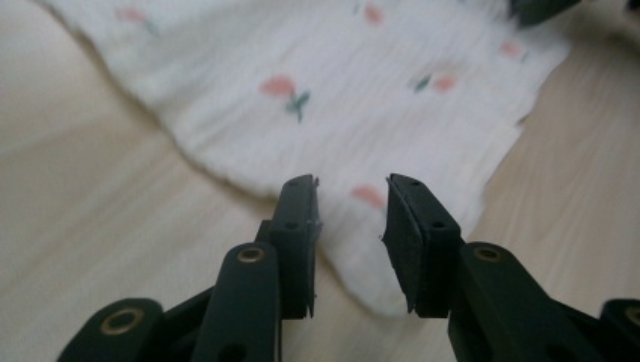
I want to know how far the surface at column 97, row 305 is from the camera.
0.109 m.
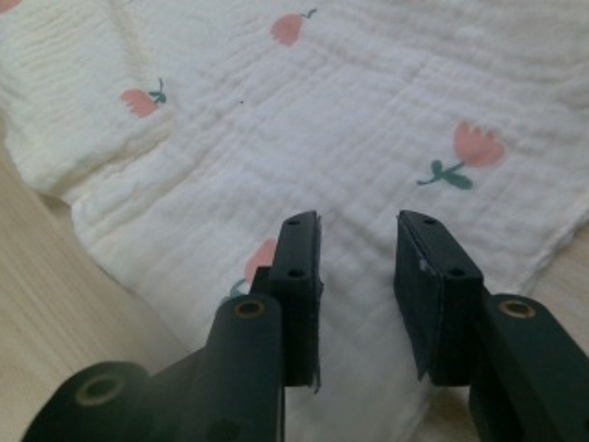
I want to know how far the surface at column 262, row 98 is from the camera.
0.152 m.
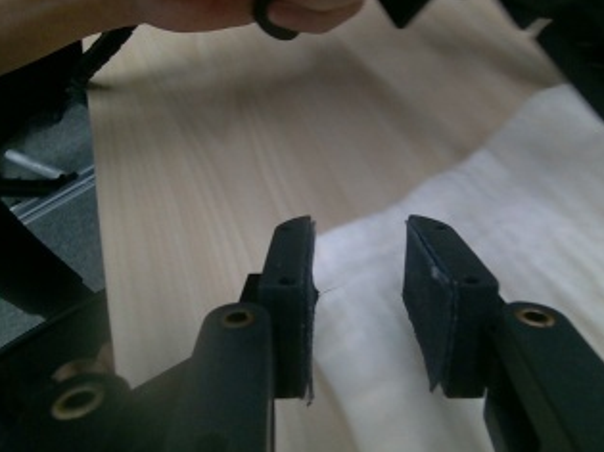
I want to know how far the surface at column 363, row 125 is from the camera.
0.185 m.
